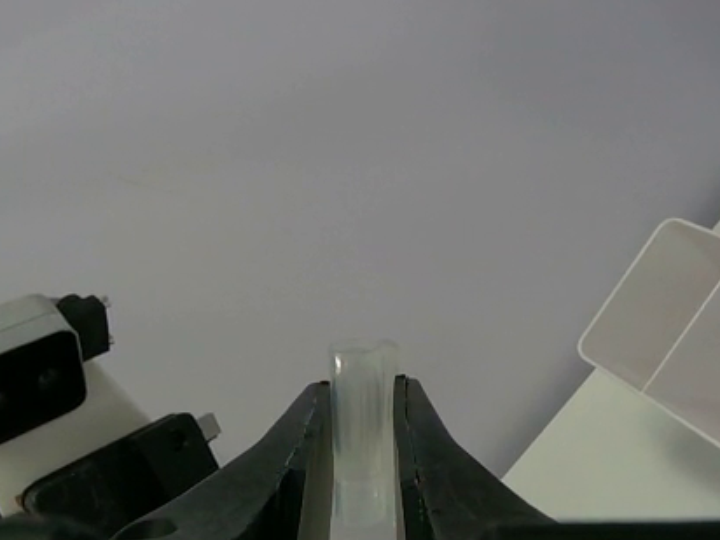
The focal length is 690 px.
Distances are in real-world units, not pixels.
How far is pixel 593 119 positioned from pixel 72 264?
449 mm

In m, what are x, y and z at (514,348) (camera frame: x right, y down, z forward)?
(0.143, 0.073, 0.630)

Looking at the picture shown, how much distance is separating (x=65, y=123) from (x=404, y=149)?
0.872ft

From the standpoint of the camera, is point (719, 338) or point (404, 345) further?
point (404, 345)

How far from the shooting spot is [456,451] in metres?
0.10

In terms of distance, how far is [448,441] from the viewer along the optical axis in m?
0.11

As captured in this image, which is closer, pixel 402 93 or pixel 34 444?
pixel 34 444

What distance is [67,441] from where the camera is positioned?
0.24 m

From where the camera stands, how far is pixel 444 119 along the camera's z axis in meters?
0.57

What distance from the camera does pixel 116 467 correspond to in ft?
0.76

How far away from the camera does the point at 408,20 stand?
0.54m

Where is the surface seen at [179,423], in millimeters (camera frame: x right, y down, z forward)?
(-64, 55, 245)

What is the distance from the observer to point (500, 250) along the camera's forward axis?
60.2 centimetres

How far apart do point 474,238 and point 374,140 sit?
0.394 feet

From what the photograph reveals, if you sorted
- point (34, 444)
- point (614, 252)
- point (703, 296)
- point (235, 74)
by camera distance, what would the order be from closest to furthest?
point (34, 444) < point (703, 296) < point (235, 74) < point (614, 252)

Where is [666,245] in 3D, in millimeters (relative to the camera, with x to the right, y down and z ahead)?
(176, -14, 388)

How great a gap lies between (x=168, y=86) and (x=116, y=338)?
8.58 inches

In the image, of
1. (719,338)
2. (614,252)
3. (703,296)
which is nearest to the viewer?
(719,338)

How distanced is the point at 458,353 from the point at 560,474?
13.8 centimetres

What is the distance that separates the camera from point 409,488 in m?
0.09

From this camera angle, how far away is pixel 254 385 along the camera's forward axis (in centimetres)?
63.1

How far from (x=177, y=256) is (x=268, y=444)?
1.658ft
